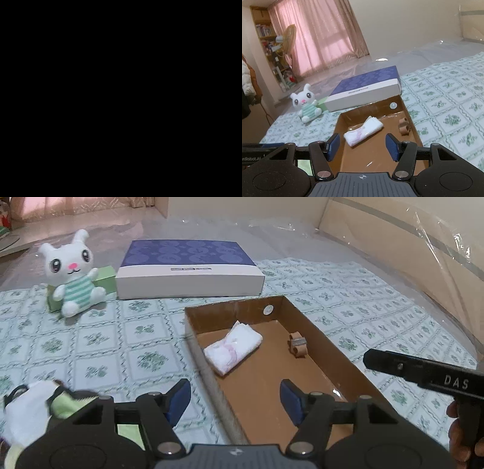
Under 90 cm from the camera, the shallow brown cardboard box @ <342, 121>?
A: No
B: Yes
B
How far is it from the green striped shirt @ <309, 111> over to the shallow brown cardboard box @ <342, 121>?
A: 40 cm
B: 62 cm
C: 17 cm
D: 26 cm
D
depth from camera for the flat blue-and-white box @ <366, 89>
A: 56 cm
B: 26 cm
A
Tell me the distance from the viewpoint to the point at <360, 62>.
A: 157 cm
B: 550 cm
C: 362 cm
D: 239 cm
A
